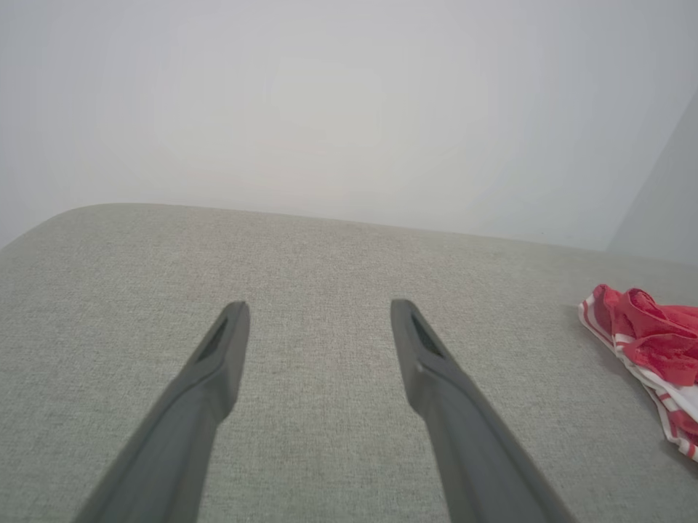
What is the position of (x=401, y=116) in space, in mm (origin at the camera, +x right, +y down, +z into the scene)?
(92, -255, 641)

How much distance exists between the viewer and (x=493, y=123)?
26.06 inches

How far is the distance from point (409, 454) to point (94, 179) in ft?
2.371

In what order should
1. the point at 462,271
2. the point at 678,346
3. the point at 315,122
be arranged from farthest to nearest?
the point at 315,122, the point at 462,271, the point at 678,346

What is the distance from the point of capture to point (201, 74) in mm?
577

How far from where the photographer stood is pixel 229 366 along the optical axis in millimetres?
81

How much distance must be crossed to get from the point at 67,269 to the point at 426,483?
0.358 m

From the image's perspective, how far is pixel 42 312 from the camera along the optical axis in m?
0.266

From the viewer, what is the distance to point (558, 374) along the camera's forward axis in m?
0.289

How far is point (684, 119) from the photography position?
0.693 metres

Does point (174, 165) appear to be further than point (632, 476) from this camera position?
Yes

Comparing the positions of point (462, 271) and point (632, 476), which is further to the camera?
point (462, 271)

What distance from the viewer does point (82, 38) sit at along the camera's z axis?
21.00 inches

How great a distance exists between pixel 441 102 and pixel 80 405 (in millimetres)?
654

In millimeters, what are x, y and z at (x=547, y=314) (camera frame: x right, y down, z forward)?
(195, 52, 357)

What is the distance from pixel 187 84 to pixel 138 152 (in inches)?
6.09

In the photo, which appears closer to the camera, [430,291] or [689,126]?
[430,291]

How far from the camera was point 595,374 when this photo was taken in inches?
11.62

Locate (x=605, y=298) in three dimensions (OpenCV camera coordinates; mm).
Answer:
(233, 34, 331)

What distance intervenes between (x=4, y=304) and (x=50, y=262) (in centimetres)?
7.0

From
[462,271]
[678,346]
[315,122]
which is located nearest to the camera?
[678,346]

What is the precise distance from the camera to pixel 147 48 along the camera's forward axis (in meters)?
0.550

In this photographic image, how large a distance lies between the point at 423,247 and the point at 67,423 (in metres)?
0.388
